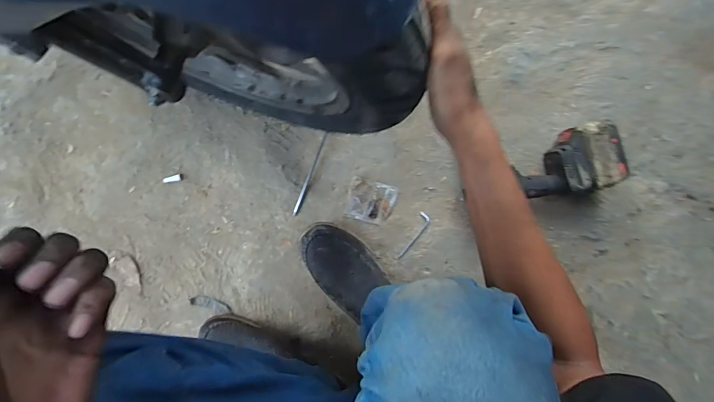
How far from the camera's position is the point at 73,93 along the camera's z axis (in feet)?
2.065

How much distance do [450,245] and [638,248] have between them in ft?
1.257

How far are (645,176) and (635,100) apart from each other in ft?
0.489

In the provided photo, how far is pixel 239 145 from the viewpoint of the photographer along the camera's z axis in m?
0.671

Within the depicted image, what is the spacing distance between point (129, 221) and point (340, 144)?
14.92 inches

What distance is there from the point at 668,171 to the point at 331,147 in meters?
0.676

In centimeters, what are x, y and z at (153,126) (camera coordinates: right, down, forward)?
(-33.7, -12.3, 64.5)

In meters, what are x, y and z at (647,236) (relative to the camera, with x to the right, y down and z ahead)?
(0.568, 0.069, 0.764)

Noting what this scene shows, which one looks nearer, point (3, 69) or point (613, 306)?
point (3, 69)

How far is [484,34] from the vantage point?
2.343 ft

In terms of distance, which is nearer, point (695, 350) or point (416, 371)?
point (416, 371)

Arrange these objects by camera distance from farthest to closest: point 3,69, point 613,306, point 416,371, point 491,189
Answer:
point 613,306 > point 3,69 > point 491,189 > point 416,371

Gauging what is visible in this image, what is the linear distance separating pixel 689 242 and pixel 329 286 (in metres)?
0.704

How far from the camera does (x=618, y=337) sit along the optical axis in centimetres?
75.0

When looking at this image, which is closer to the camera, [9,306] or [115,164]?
[9,306]

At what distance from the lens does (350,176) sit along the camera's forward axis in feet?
2.292

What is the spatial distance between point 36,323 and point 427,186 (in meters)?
0.592

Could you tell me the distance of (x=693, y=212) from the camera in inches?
30.02

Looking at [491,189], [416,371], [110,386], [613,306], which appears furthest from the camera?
[613,306]

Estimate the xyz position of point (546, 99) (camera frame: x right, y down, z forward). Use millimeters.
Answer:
(360, -192, 739)

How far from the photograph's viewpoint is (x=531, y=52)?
72.5cm

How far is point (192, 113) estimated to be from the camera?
657mm

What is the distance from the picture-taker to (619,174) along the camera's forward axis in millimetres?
658
